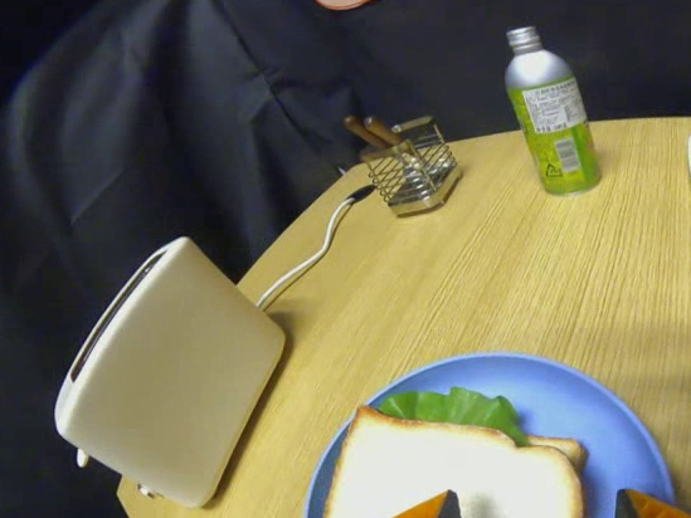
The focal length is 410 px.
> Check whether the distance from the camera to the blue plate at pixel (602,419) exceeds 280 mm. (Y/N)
N.
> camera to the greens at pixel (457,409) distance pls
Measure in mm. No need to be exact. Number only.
203
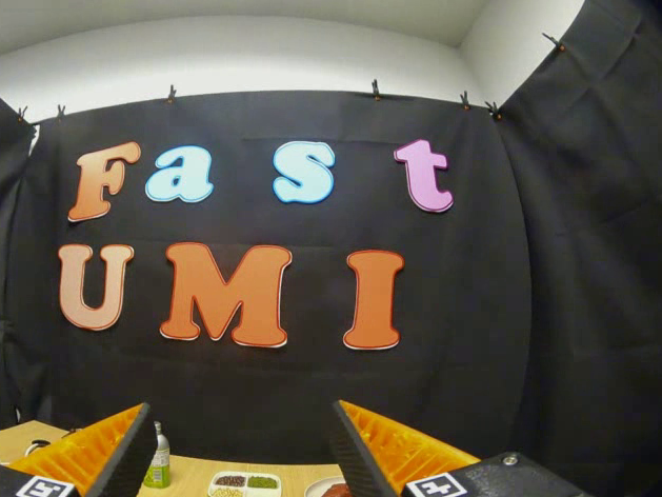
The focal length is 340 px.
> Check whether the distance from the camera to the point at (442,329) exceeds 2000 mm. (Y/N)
N.
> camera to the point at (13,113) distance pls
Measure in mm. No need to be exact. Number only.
949
